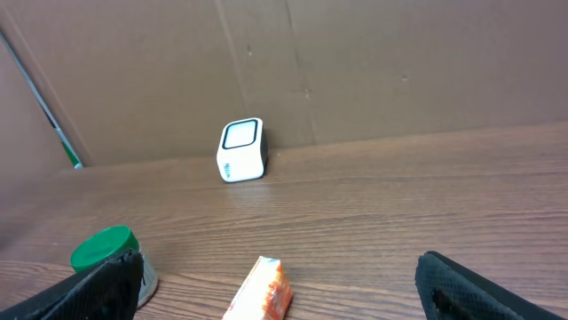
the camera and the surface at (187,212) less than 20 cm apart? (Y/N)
N

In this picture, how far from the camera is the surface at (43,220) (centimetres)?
about 63.9 cm

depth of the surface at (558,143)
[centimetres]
about 44.7 cm

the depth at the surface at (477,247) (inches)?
about 12.2 in

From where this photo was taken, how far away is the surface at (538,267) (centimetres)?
about 27.5 cm

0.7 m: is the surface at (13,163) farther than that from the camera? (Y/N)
Y

